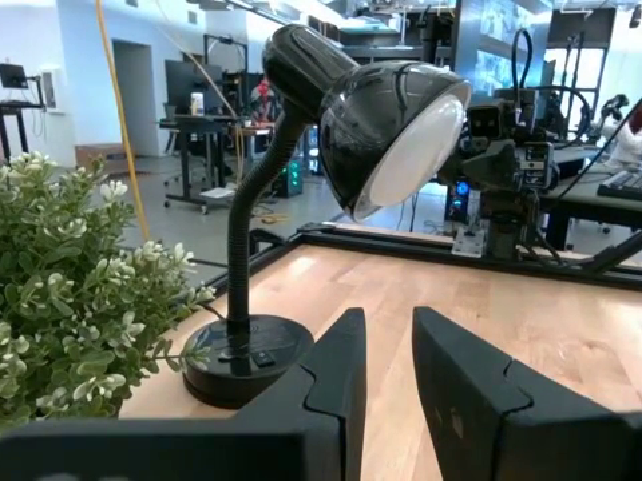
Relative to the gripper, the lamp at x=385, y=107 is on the right.
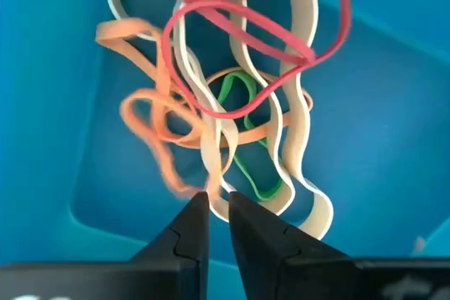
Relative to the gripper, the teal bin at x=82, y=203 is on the left.
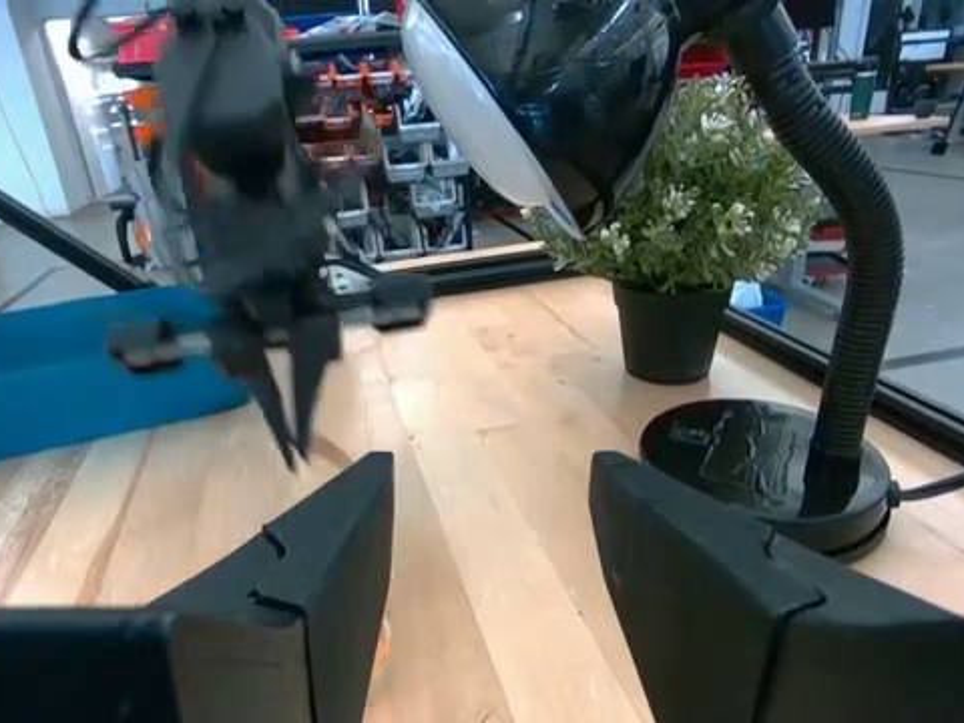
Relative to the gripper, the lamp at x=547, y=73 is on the right.
